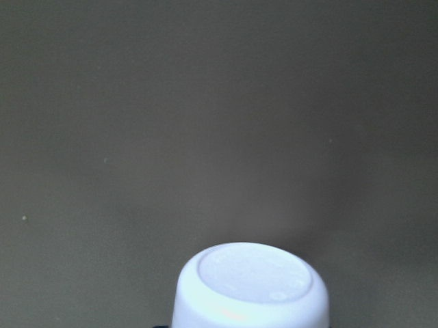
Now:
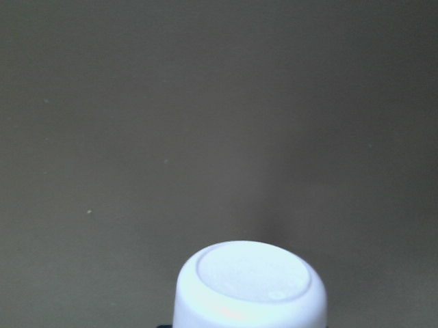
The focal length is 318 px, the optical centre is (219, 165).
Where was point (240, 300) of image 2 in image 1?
moved
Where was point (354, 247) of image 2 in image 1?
hidden
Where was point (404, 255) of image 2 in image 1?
[312, 259]
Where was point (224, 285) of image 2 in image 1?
moved
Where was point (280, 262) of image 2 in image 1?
moved
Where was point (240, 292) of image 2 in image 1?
moved
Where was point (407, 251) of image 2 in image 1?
[315, 253]
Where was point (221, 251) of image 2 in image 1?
moved
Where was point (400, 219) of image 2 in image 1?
[300, 209]
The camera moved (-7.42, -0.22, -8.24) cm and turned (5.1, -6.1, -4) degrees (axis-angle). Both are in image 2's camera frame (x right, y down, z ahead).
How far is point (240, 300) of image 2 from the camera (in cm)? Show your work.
Same point in image 1: it moved, so can't triangulate
Depth ≈ 10.8 cm
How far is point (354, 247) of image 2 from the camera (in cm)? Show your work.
Same point in image 1: hidden, so can't triangulate
Depth ≈ 22.9 cm
